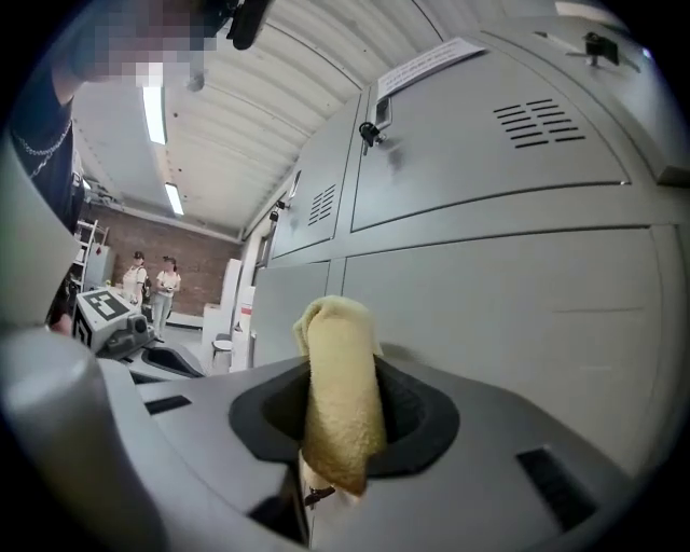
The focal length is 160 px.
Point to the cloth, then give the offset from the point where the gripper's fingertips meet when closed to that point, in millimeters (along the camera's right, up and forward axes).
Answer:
[340, 387], offset (4, -6, -33)

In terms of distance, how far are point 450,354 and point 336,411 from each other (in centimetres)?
7.7

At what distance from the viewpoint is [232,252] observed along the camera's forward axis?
435.0 cm

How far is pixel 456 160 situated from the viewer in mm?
109

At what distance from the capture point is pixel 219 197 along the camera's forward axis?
2.65 m

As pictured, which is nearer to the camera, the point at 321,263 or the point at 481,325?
the point at 481,325

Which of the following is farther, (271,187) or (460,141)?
(271,187)

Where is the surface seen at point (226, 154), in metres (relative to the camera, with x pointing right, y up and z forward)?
(-1.618, 1.612, 1.615)

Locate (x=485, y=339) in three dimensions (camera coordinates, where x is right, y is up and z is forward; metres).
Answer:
(0.083, -0.039, 0.076)

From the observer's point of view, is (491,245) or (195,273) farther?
(195,273)

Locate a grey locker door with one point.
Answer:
[507,312]

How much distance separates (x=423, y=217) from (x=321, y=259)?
141mm

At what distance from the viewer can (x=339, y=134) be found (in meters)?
0.30

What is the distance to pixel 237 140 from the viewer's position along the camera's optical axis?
1416mm

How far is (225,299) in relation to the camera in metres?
3.32

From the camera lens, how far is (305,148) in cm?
46.6

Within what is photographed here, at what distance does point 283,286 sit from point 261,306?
96mm

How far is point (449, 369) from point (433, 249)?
0.279 feet

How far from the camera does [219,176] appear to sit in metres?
2.04
